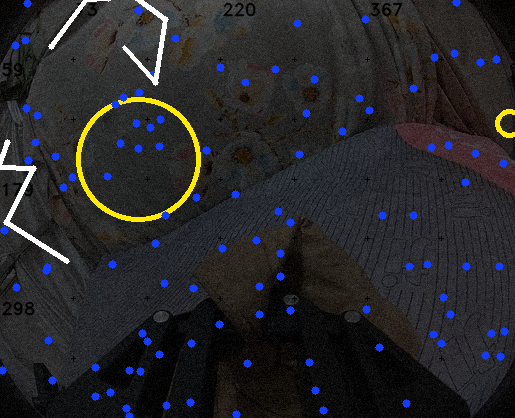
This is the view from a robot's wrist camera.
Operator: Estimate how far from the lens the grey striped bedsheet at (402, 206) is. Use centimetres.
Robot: roughly 32.9 cm
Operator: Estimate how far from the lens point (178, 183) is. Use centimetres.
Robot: roughly 64.5 cm
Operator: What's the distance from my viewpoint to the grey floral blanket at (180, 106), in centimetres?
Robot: roughly 50.1 cm
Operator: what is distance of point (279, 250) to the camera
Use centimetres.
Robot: roughly 9.9 cm
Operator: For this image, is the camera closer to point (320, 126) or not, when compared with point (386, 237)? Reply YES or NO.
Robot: NO
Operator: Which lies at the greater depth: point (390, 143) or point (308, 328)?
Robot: point (390, 143)
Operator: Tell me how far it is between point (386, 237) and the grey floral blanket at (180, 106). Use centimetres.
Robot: roughly 61.6 cm
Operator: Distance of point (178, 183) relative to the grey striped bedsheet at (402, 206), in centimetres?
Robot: roughly 65.5 cm
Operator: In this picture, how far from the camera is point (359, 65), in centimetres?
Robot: roughly 45.5 cm
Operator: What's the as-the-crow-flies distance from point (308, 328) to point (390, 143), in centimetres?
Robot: roughly 66.9 cm
